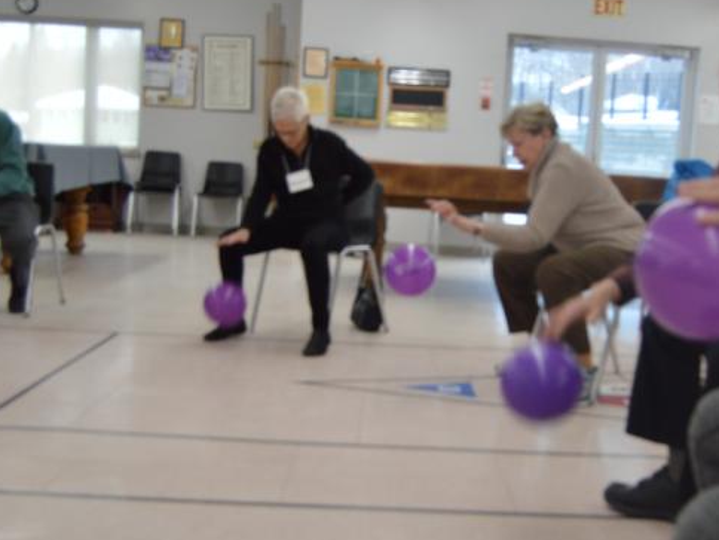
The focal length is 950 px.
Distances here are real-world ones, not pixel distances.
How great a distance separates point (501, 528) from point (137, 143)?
8989 mm

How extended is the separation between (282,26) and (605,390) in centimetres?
751

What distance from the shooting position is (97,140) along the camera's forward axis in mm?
10650

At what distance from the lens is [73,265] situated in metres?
7.14

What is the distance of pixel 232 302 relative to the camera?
4390 millimetres

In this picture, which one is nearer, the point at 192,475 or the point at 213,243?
the point at 192,475

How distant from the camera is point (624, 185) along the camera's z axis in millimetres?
5889

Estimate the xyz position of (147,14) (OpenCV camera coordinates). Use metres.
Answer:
(-2.21, -2.69, 10.43)

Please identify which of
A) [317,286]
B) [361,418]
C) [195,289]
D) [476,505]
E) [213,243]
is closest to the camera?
[476,505]

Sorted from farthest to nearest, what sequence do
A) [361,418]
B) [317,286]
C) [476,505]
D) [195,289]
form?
[195,289]
[317,286]
[361,418]
[476,505]

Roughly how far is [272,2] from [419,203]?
16.5 feet

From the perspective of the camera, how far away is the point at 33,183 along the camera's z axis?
5521mm

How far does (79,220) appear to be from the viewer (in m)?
7.78

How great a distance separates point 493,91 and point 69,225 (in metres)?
4.32

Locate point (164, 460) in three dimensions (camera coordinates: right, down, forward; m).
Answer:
(-0.55, 0.54, 2.74)

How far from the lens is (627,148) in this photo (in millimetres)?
9973

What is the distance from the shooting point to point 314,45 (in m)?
9.63

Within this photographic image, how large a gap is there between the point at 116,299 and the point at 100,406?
7.83 ft

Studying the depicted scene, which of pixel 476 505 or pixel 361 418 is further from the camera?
pixel 361 418

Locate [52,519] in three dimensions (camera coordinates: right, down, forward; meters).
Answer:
(-0.71, 0.58, 2.27)

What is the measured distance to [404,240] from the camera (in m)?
9.89

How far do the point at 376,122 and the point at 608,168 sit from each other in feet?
8.27

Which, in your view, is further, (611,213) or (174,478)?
(611,213)
